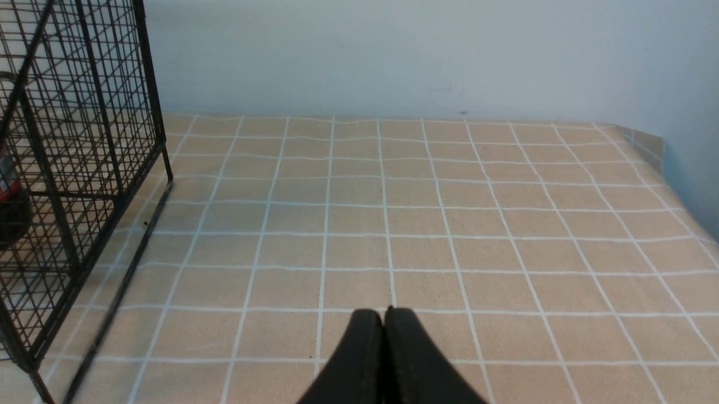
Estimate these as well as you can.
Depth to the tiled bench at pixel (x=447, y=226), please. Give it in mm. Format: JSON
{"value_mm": 429}
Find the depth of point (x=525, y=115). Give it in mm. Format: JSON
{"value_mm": 611}
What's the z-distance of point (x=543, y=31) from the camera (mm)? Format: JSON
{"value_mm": 557}
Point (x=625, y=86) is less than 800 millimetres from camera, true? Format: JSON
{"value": true}
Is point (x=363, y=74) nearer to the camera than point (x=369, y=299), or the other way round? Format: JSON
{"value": "point (x=369, y=299)"}
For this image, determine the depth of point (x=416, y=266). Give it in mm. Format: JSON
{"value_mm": 384}
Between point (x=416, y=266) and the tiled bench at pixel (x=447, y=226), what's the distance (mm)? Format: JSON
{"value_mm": 61}
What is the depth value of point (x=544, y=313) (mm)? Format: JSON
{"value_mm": 347}
